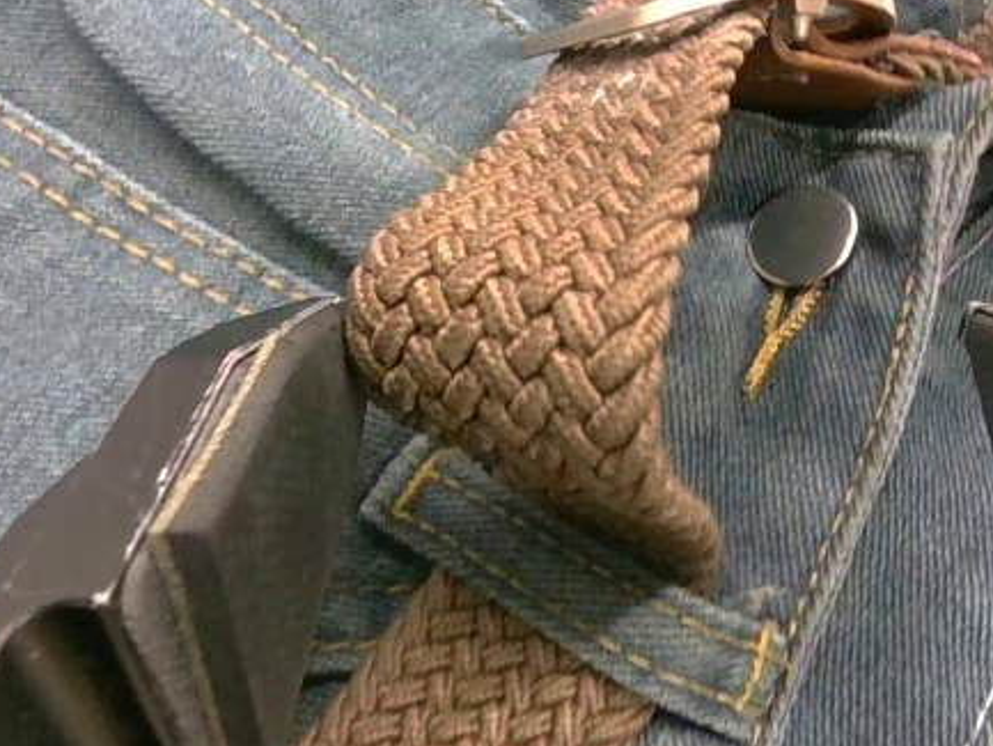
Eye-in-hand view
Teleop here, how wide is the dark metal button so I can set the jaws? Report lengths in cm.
1.6
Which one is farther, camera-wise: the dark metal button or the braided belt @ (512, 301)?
dark metal button
